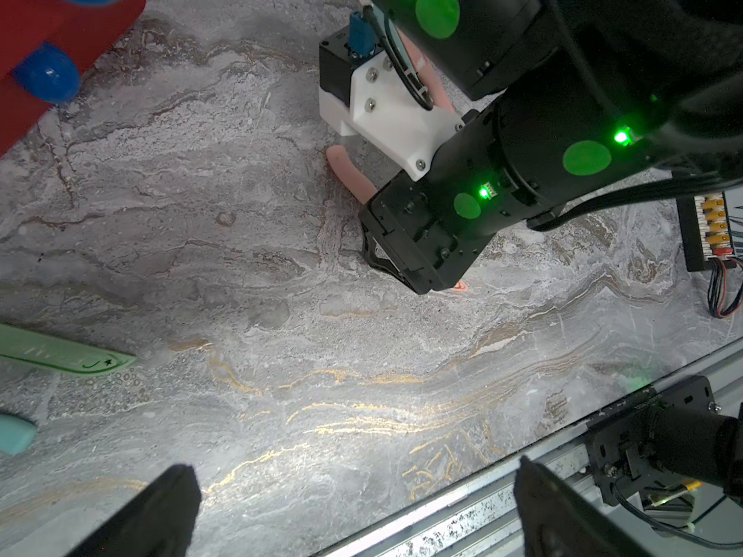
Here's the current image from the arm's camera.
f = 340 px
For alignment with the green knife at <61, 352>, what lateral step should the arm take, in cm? 18.9 cm to the left.
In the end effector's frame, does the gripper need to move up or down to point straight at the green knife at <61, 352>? Down.
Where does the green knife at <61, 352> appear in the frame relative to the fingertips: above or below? Above.
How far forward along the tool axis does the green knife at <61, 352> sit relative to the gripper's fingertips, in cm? Approximately 11.6 cm.
